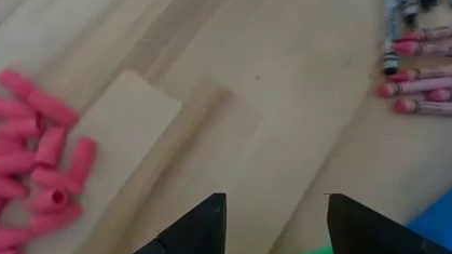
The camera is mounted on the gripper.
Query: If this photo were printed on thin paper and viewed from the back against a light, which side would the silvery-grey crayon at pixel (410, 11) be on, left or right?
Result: left
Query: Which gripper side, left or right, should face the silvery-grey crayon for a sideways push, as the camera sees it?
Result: right
